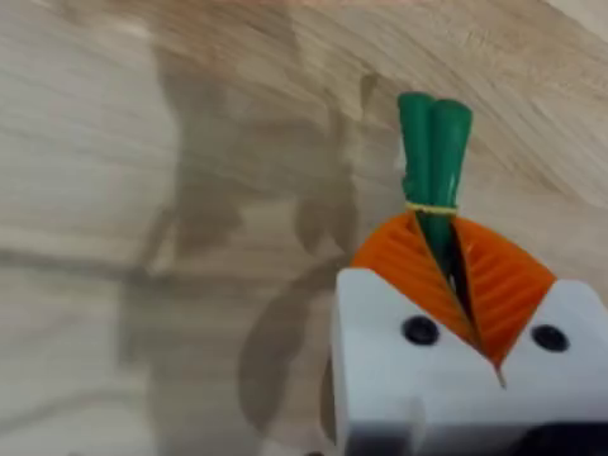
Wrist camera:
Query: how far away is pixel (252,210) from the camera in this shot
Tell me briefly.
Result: Around 21.2 centimetres.
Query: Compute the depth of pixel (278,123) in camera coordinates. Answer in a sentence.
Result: Its depth is about 20.5 centimetres.
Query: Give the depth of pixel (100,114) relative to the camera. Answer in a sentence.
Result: Pixel (100,114) sits about 17.7 centimetres away.
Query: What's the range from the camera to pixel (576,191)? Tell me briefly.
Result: Roughly 29.9 centimetres from the viewpoint.
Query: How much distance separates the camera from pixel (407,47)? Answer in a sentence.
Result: It's roughly 21.9 centimetres from the lens.
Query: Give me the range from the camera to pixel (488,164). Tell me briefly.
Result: Estimated at 26.0 centimetres.
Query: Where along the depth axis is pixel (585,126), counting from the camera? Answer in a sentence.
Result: I'd say 28.4 centimetres.
